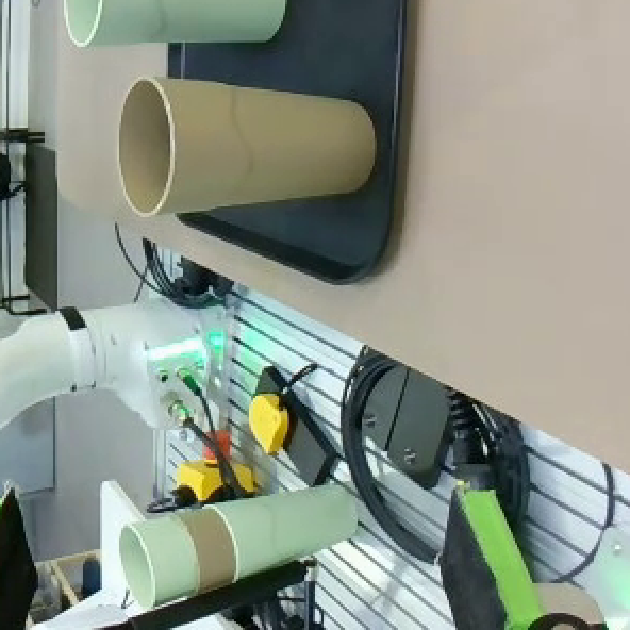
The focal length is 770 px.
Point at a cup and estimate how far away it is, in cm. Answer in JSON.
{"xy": [203, 143], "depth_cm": 42.9}
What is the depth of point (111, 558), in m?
1.29
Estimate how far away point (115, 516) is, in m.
1.28
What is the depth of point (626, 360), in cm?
35.4
